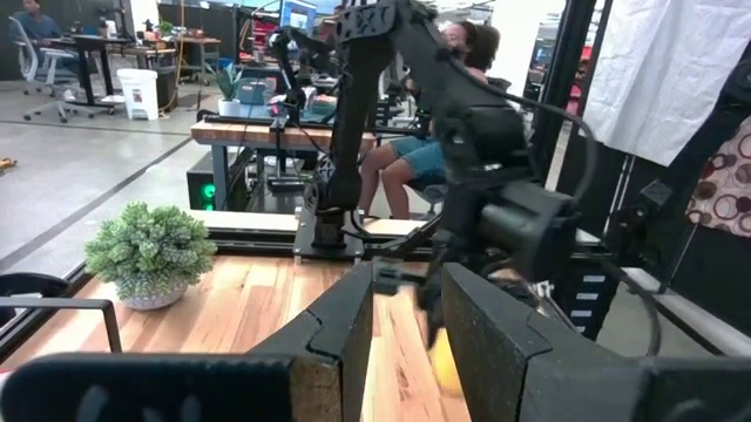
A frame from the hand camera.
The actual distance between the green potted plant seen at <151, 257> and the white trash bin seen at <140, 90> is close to 5472mm.
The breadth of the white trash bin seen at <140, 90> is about 411mm.
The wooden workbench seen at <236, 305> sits 558mm from the camera.
